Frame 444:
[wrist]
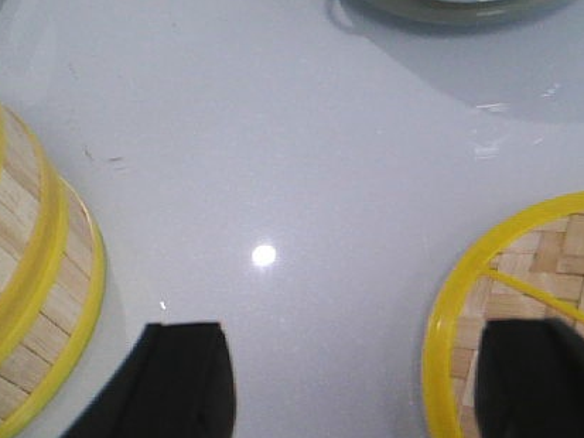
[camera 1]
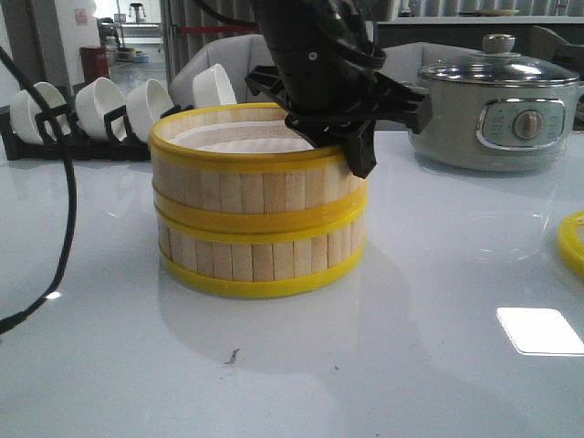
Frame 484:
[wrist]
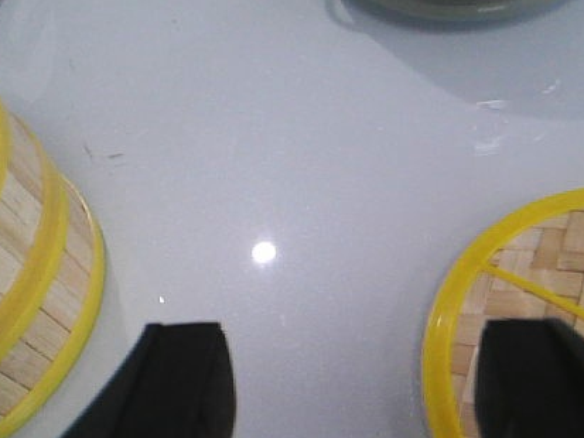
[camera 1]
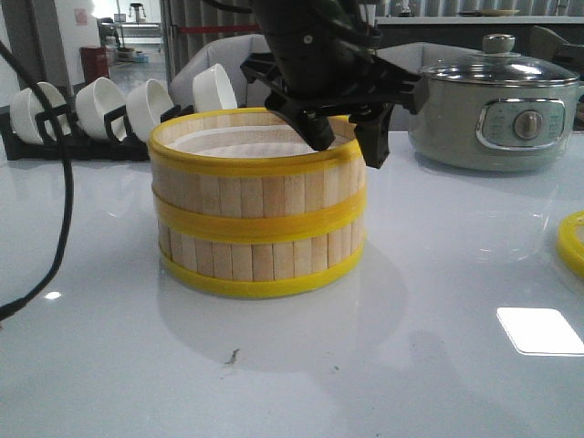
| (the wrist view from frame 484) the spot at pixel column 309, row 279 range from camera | 42cm |
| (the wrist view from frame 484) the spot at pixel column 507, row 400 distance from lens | 9cm |
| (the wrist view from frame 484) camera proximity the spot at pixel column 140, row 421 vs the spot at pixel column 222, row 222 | the spot at pixel column 140, row 421 |
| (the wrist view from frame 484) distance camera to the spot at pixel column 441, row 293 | 38cm |
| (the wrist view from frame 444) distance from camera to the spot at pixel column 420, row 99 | 48cm |
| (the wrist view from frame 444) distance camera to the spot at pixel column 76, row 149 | 51cm |
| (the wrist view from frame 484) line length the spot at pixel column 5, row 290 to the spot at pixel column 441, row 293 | 22cm |
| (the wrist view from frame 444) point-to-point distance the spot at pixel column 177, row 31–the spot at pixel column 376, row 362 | 32cm |
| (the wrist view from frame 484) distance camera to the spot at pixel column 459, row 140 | 45cm |
